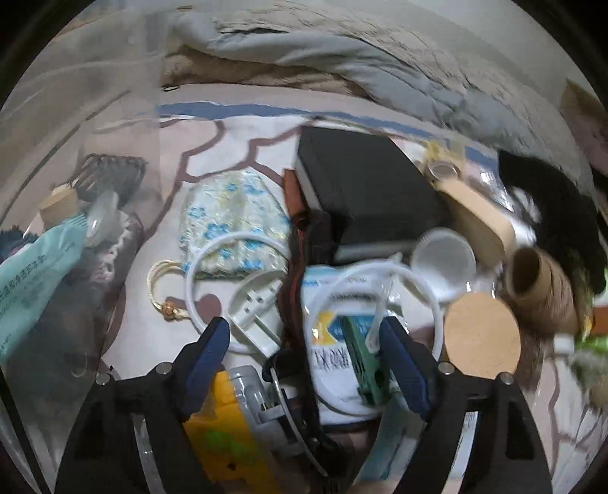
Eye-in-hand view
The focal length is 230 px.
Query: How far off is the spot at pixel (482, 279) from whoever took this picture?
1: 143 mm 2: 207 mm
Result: 1
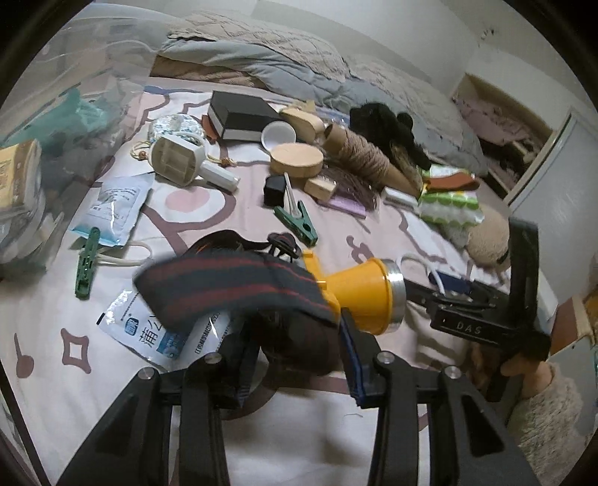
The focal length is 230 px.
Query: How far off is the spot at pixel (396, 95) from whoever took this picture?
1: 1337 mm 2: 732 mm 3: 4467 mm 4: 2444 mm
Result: 2
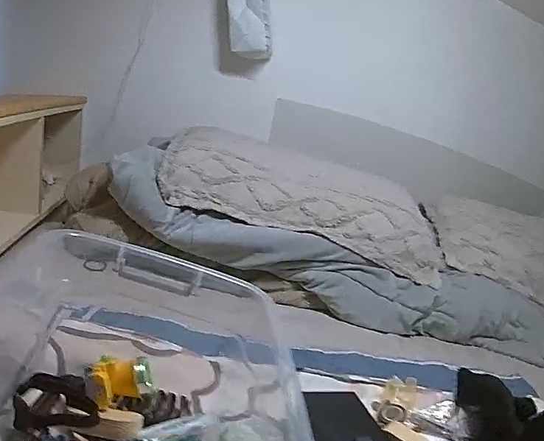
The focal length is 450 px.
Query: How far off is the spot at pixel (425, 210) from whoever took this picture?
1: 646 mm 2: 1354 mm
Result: 2
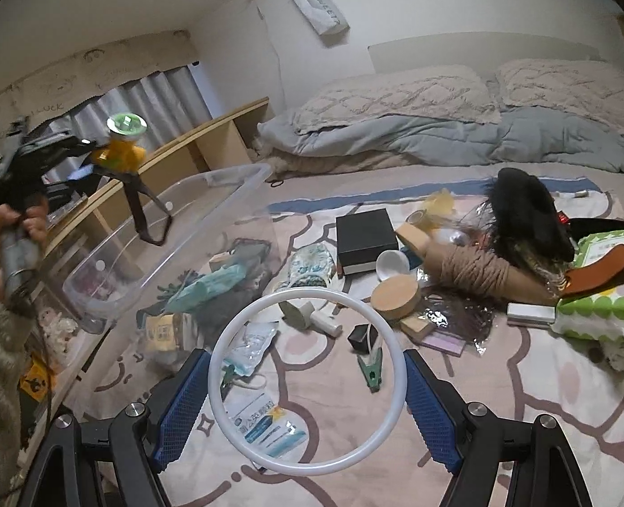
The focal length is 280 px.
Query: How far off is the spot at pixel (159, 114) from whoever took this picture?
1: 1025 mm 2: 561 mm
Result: 1
